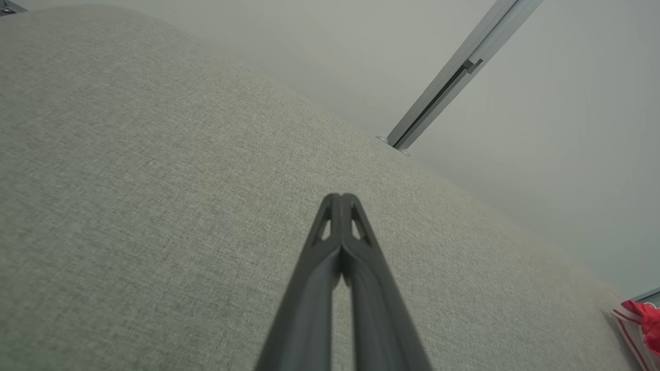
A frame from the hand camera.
Measured from the camera, the spot at pixel x=579, y=366 is 27.9 centimetres away.
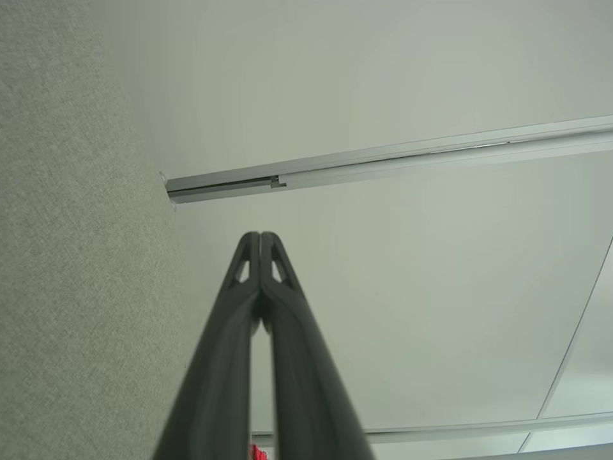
Measured from the camera, the spot at pixel x=380, y=342 is 96.6 centimetres away.
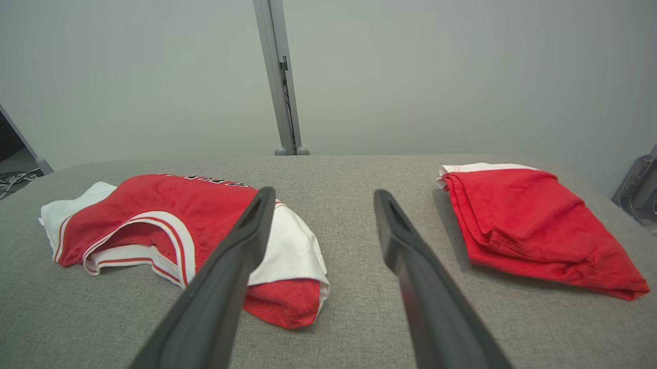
Measured from the camera, the spot at pixel x=548, y=307 is 20.9 centimetres away.
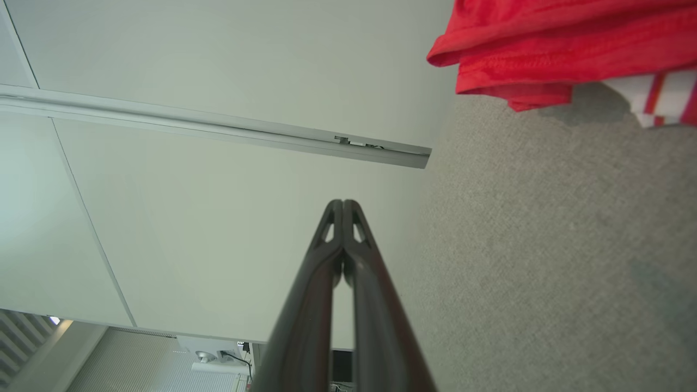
Measured from the camera, the spot at pixel x=311, y=54 is 57.8 centimetres away.
